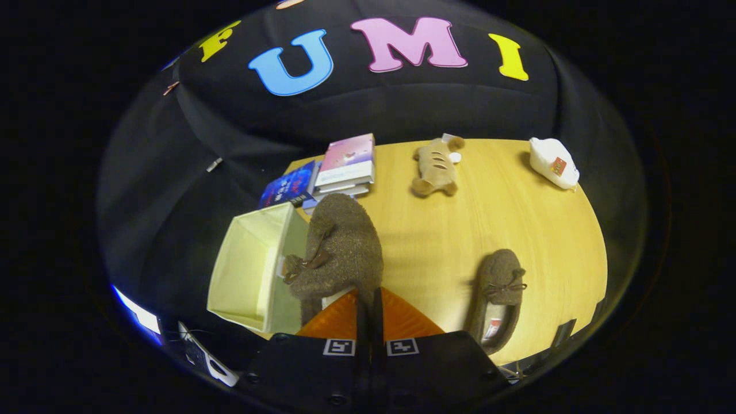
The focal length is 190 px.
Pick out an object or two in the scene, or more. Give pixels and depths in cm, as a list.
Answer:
- open storage box [247, 270]: 38.7 cm
- table [517, 218]: 35.5 cm

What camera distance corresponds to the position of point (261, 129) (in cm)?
70.4

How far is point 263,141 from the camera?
2.581 feet

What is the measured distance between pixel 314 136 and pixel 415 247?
691mm

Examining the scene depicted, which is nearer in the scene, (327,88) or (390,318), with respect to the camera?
(390,318)

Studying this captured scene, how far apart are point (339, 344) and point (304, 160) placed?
894 millimetres

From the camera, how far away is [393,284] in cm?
35.7

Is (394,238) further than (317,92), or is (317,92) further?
(317,92)

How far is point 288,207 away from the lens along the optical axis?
340 mm

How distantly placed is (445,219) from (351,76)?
0.619 m

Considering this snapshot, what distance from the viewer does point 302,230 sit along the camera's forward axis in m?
0.366

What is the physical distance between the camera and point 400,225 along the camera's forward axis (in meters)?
0.443

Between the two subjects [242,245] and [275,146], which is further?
[275,146]

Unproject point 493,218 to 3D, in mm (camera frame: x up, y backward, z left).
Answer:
(-12, -379, -277)

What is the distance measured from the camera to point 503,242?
335 millimetres

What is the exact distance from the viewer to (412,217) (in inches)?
17.67

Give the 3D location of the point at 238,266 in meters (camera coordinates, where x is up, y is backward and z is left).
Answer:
(-0.147, -0.361, 0.334)

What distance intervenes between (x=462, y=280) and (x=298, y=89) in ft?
2.817
